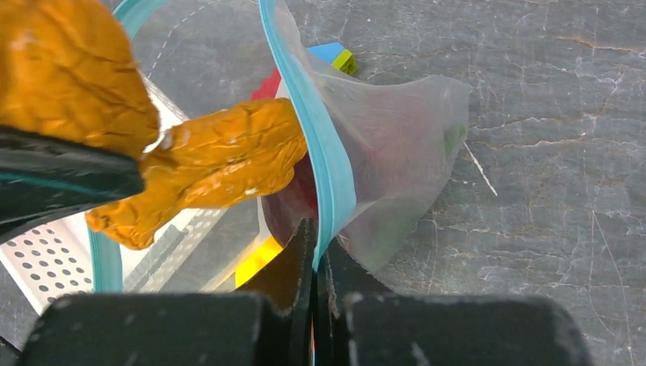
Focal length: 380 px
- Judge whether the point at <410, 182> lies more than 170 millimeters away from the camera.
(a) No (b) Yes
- b
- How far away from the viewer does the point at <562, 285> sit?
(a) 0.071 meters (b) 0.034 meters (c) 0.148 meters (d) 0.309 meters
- d
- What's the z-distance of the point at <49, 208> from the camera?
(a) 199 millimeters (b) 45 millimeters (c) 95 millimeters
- c
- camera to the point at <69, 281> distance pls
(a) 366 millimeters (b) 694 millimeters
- a
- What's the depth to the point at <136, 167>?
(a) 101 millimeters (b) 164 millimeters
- a
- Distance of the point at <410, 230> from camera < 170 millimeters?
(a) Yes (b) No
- b
